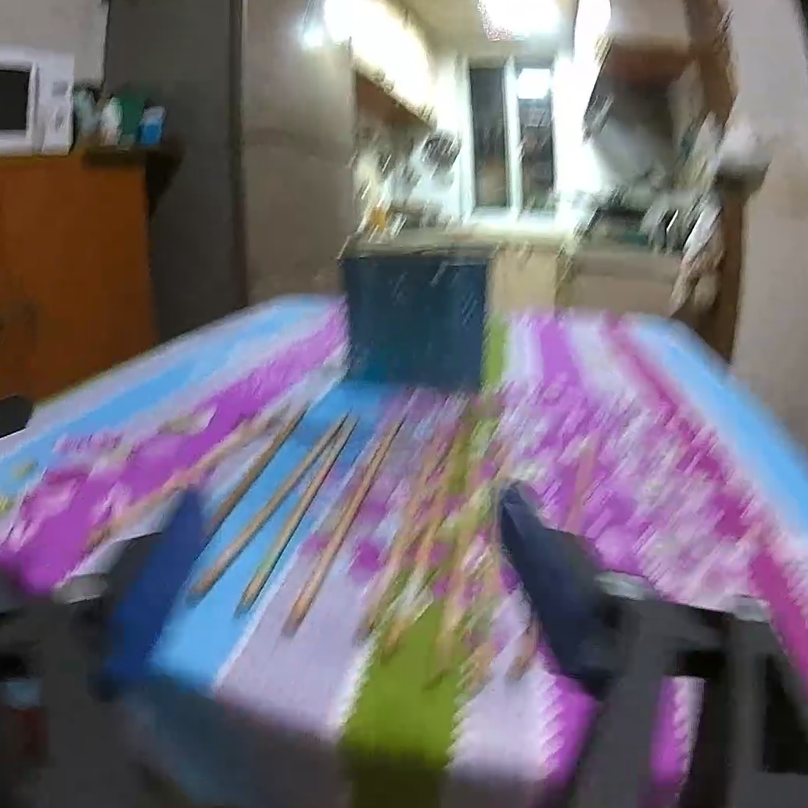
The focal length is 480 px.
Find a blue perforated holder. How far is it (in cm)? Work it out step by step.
Position in the image: (417, 308)
Opposite edges: (348, 317), (485, 321)
Size in the image = sqrt((485 - 348)^2 + (321 - 317)^2) = 137 px
True size ≈ 13.3 cm
Distance = focal length * true size / size in the image = 480 * 13.3 / 137 = 46.6 cm
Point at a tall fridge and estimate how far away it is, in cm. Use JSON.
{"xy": [213, 22], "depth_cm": 94.0}
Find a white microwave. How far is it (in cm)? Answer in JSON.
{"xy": [30, 120], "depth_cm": 74.4}
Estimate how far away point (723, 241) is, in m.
1.20
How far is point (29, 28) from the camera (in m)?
0.87
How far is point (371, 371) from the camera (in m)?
0.48
